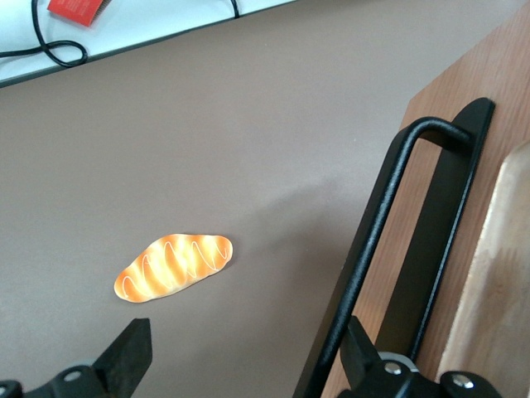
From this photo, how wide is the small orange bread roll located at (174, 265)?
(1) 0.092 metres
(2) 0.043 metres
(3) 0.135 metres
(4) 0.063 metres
4
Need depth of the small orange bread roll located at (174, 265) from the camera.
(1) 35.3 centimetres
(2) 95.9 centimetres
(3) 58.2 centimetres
1
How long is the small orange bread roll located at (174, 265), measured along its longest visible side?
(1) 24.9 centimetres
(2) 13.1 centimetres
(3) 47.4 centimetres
2
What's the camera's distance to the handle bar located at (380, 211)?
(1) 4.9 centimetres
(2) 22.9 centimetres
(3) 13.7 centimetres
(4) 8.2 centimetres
3
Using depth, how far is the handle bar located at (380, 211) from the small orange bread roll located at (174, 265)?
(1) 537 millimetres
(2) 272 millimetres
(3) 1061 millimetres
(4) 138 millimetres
2
